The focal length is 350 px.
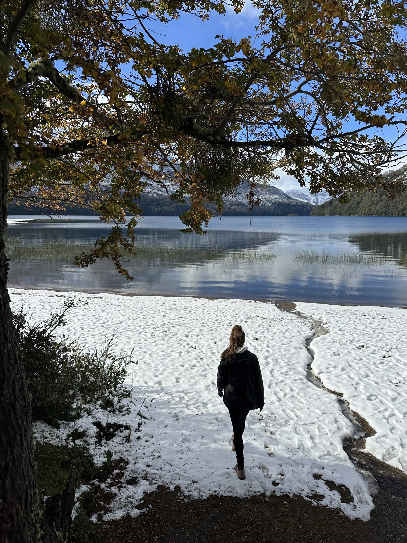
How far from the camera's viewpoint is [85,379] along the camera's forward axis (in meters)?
7.25

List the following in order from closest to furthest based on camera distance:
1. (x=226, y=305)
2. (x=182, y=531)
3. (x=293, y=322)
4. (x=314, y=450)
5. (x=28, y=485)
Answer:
(x=28, y=485) → (x=182, y=531) → (x=314, y=450) → (x=293, y=322) → (x=226, y=305)

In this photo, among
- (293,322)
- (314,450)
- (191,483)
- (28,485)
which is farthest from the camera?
(293,322)

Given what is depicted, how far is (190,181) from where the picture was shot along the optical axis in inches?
179

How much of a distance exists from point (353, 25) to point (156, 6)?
434cm

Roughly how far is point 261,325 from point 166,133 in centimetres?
1111

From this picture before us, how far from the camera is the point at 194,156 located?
4824 millimetres

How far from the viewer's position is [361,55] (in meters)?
4.51

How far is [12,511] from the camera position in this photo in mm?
2648

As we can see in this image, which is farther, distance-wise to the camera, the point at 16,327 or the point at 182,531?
the point at 16,327

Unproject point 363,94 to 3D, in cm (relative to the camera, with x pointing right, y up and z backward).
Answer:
(191, 212, -416)

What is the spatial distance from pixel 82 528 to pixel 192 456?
2208 mm

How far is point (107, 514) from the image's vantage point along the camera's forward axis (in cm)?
463

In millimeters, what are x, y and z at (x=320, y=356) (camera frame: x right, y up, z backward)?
(3639, -2626, -10805)

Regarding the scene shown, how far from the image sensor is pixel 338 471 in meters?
5.79

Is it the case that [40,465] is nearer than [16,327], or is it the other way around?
[40,465]

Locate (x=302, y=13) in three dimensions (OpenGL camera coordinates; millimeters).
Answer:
(843, 2201, -2969)

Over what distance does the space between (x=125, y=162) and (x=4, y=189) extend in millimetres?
2148

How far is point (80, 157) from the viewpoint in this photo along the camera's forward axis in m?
5.19

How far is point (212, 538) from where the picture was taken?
439cm

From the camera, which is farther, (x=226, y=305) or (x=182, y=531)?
(x=226, y=305)

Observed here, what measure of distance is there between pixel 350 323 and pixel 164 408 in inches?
388

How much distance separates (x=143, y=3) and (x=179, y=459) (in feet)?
21.7
